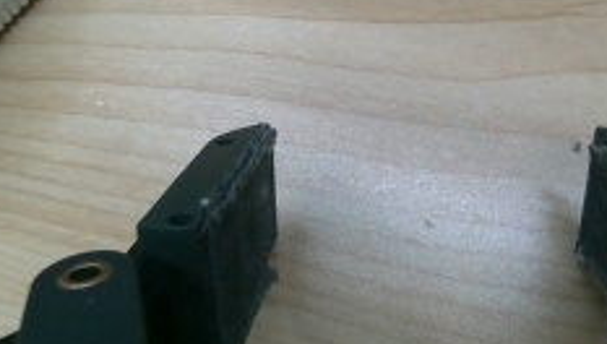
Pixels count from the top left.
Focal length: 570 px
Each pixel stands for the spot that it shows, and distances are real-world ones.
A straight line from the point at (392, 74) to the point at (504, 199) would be 4 centimeters long.
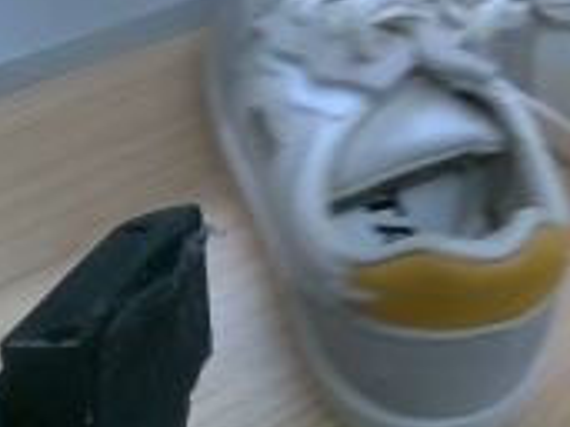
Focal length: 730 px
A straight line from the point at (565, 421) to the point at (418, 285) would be 8 centimeters long.
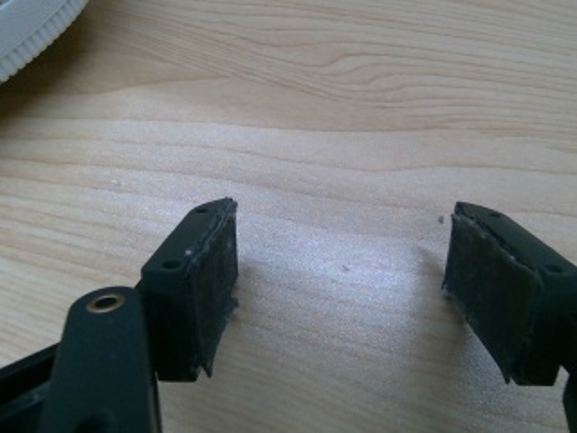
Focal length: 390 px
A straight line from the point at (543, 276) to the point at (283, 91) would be 11 centimeters long.
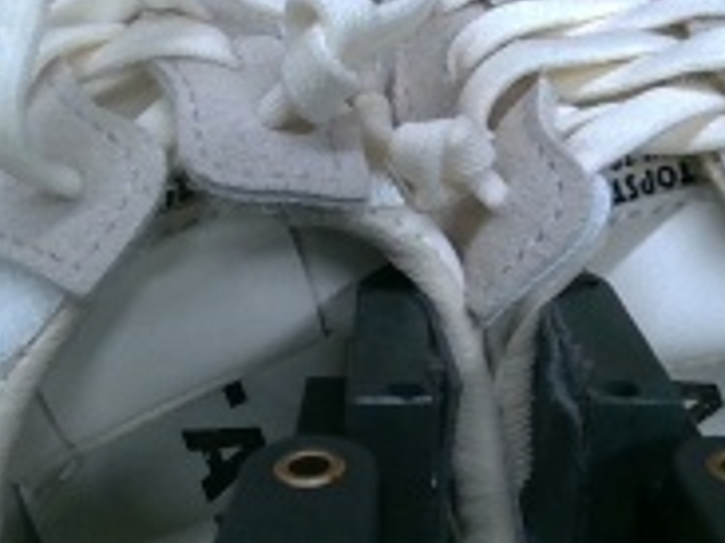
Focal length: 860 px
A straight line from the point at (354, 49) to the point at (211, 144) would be 2 centimeters long.
